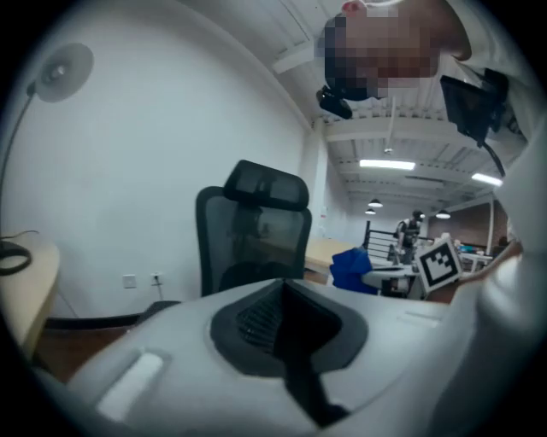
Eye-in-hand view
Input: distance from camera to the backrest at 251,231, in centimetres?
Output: Approximately 44.3 centimetres.
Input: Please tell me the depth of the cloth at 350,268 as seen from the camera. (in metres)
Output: Approximately 0.230 metres.
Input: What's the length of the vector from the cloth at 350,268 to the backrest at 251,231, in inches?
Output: Approximately 12.7 inches.
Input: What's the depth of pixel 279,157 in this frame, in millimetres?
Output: Approximately 1398 millimetres.
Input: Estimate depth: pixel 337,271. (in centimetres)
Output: Approximately 26.1 centimetres.
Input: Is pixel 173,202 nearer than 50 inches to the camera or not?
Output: Yes.
